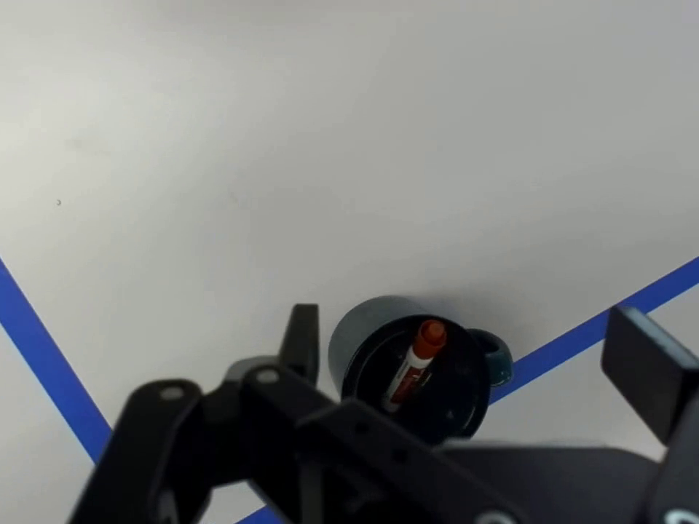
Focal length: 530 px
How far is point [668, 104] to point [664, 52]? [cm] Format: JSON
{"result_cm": 4.2}
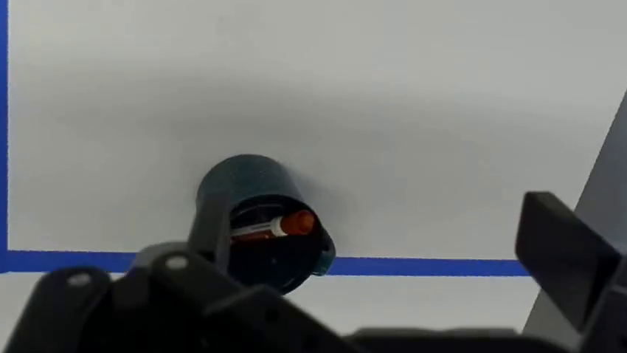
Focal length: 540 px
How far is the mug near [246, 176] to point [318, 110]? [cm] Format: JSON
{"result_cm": 9.7}
